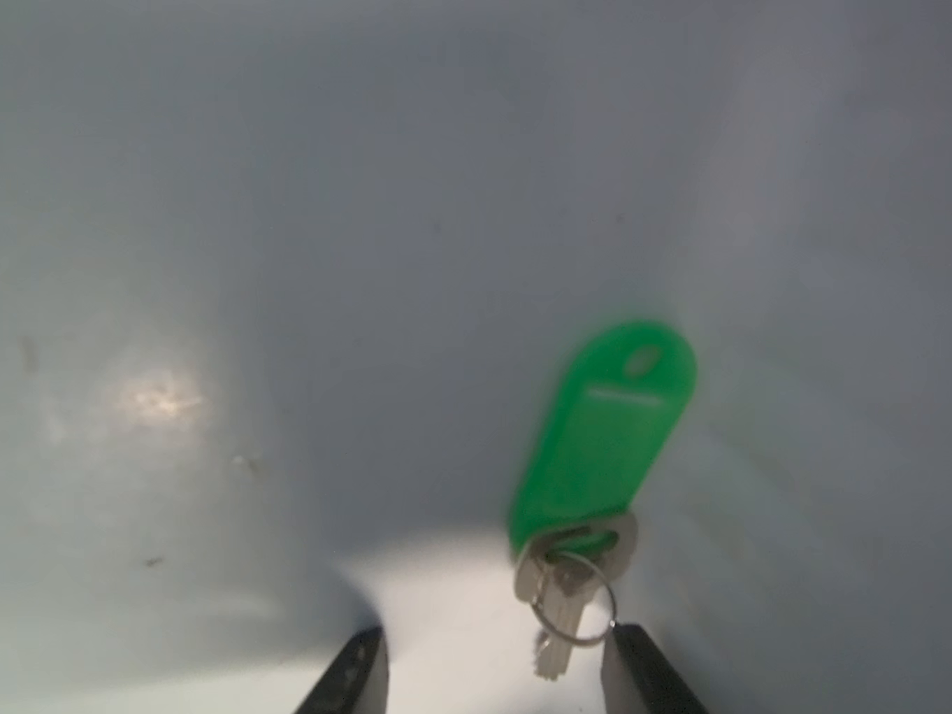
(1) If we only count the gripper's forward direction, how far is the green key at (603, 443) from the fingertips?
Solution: 0.3 inches.
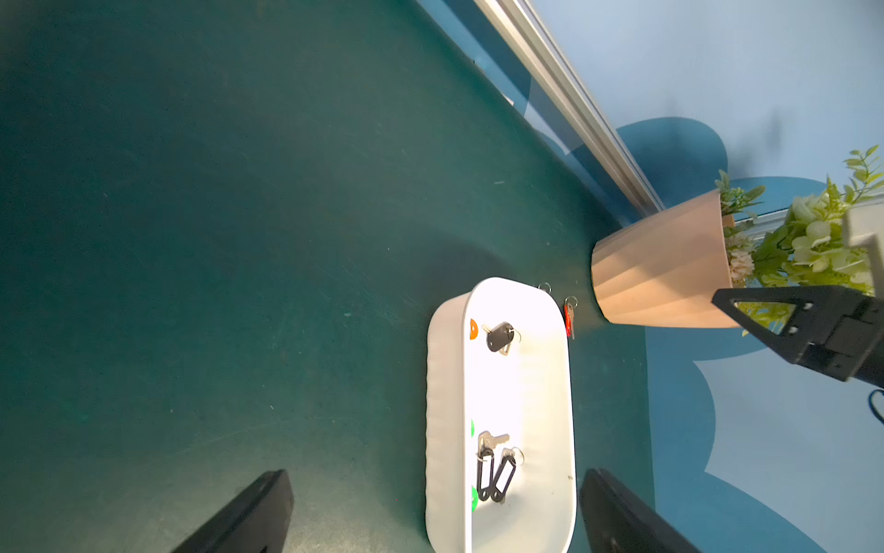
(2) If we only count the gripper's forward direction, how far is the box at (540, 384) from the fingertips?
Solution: 7.9 inches.
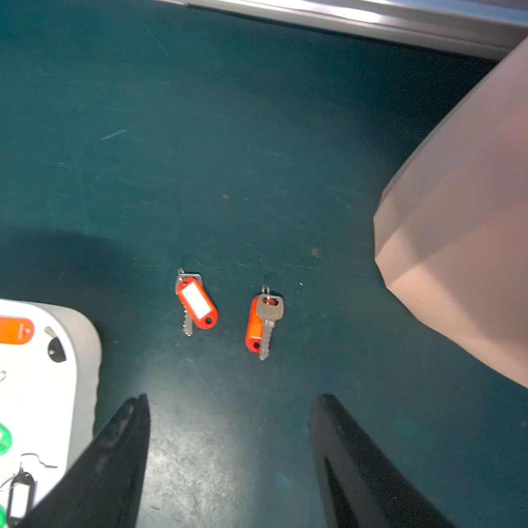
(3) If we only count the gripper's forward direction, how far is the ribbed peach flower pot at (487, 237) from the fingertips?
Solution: 2.0 inches.
